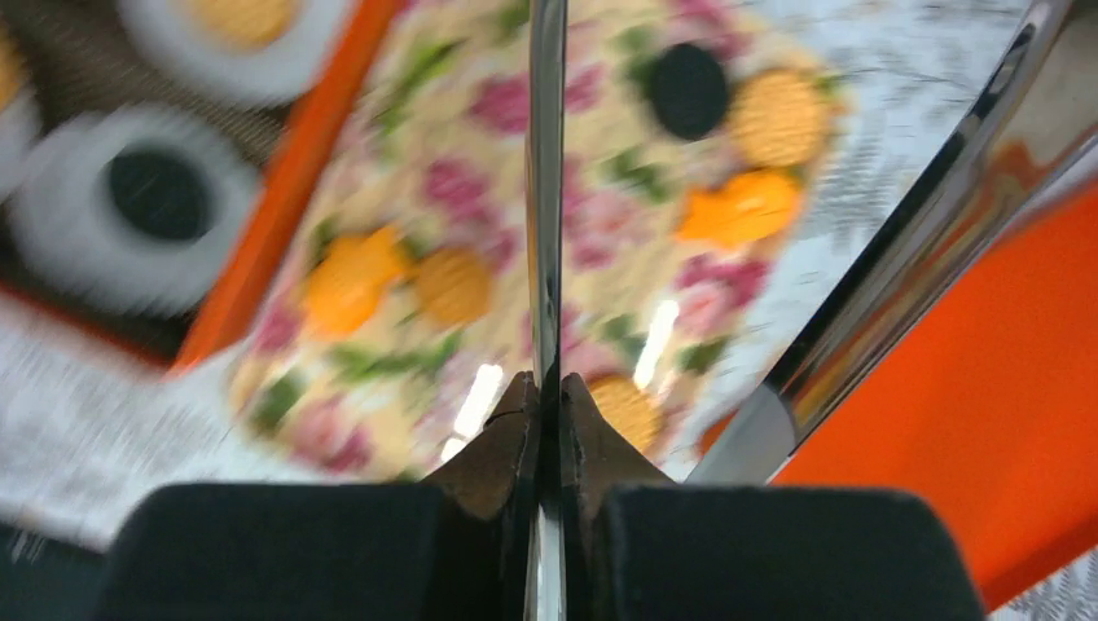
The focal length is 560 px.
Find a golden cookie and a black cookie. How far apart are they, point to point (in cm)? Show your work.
Golden cookie: at (780, 123), depth ≈ 27.8 cm
Black cookie: at (688, 93), depth ≈ 27.3 cm
Offset across the image ≈ 4.9 cm
Depth offset = 27.8 − 27.3 = 0.5 cm
Total distance = √(offset across the image² + depth offset²) = √(4.9² + 0.5²) = 4.9 cm
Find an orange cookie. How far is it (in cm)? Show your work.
Position in the image: (627, 408)
Edge pixels: (599, 380), (655, 437)
Size in the image = √((655 − 599)² + (437 − 380)²) = 80 px
Real size ≈ 4.5 cm
Depth = focal length × real size / size in the image = 560 × 4.5 / 80 = 31.5 cm
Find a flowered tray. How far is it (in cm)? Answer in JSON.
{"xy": [386, 355], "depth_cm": 28.9}
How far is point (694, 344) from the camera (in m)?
0.304
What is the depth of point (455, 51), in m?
0.265
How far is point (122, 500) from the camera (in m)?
0.290
